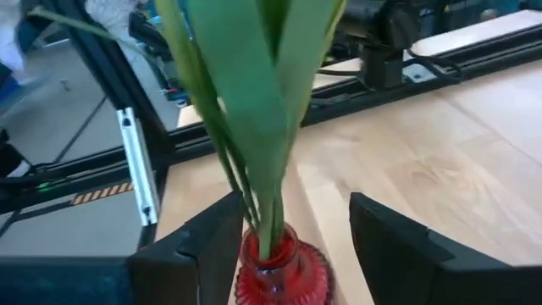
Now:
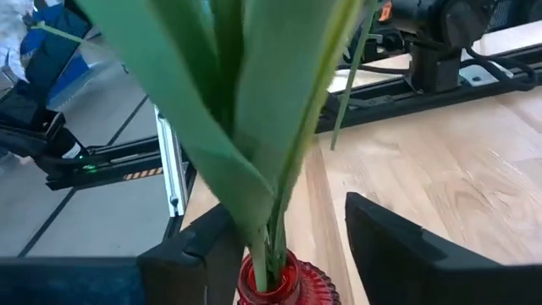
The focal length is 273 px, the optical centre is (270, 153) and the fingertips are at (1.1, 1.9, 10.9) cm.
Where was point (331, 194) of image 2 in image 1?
[303, 184]
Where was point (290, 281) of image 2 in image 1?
[288, 251]
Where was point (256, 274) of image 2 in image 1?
[260, 241]
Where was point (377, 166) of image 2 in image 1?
[342, 157]
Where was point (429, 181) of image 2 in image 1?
[389, 166]
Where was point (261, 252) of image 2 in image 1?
[268, 215]
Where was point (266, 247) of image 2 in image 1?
[271, 210]
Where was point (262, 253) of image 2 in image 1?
[269, 217]
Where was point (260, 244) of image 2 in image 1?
[267, 206]
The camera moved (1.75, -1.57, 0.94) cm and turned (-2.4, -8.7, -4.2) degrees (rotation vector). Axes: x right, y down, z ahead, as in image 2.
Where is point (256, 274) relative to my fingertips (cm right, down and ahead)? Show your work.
Match in image 1: (260, 241)
Lens distortion: small
Without the rotation = (260, 241) rotated by (2.4, 8.7, 4.2) degrees = (295, 229)
Disparity in y = 229 - 274 = -45 px
Pixels from centre = 229 - 153 = 76 px
Depth = (focal length · move down - pixels from centre · move ahead) / disparity = (273 · (-1.57) - 76 · 0.94) / (-45) = (-428.61 - 71.44) / (-45) = -500.05 / (-45) = 11.1 cm
Right of the camera = (x - centre x) · depth / focal length = (256 - 270) · 11.1 / 273 = -0.6 cm
Down from the camera = (y - centre y) · depth / focal length = (274 - 153) · 11.1 / 273 = 4.9 cm
From the fingertips = (right, down, depth) - fingertips = (-0.6, 4.9, 11.1) - (1.1, 1.9, 10.9) = (-1.7, 3.0, 0.2) cm
If I closed now, would that point be between the fingertips? no
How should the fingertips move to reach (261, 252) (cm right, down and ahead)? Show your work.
Match in image 1: (268, 215)
Lens distortion: small
Without the rotation = (268, 215) rotated by (2.4, 8.7, 4.2) degrees = (305, 205)
Disparity in y = 205 - 252 = -47 px
Pixels from centre = 205 - 153 = 52 px
Depth = (focal length · move down - pixels from centre · move ahead) / disparity = (273 · (-1.57) - 52 · 0.94) / (-47) = (-428.61 - 48.88) / (-47) = -477.49 / (-47) = 10.2 cm
Right of the camera = (x - centre x) · depth / focal length = (261 - 270) · 10.2 / 273 = -0.3 cm
Down from the camera = (y - centre y) · depth / focal length = (252 - 153) · 10.2 / 273 = 3.7 cm
From the fingertips = (right, down, depth) - fingertips = (-0.3, 3.7, 10.2) - (1.1, 1.9, 10.9) = (-1.4, 1.8, -0.7) cm
If I closed now, would that point be between the fingertips? maybe
